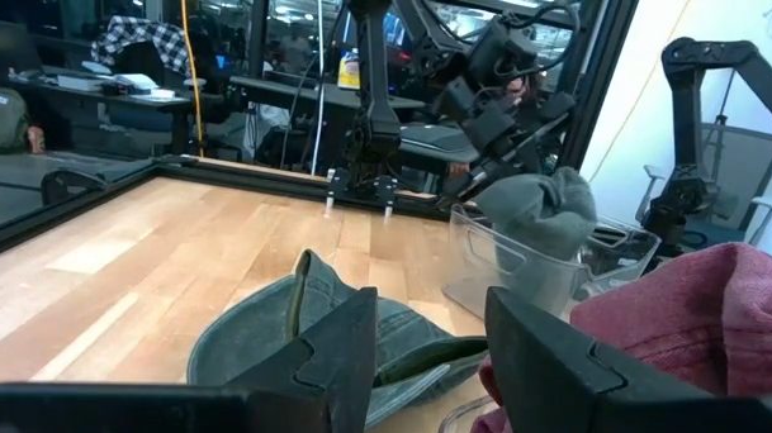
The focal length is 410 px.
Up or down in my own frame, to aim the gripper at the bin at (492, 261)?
down
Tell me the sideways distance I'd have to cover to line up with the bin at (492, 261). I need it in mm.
right: 105 mm
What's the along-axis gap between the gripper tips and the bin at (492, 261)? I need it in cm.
31.1 cm
